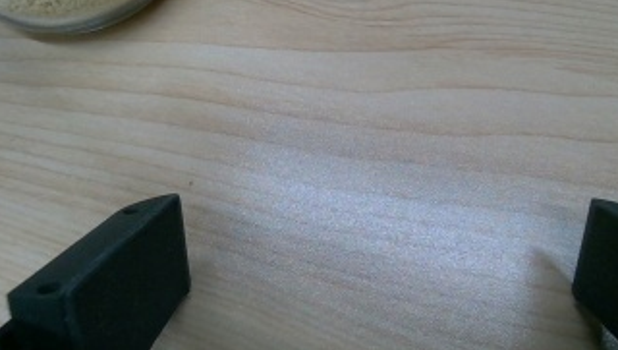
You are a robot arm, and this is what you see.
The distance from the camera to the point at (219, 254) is 3.8 inches.
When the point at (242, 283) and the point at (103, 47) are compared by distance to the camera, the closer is the point at (242, 283).
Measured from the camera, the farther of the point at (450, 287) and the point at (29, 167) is the point at (29, 167).
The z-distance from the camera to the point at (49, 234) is 4.1 inches.
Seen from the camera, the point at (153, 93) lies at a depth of 4.8 inches.
